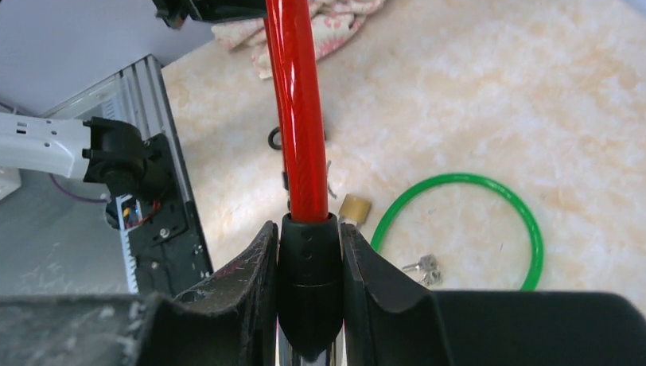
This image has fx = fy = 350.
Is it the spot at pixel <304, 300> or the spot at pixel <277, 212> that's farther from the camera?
The spot at pixel <277, 212>

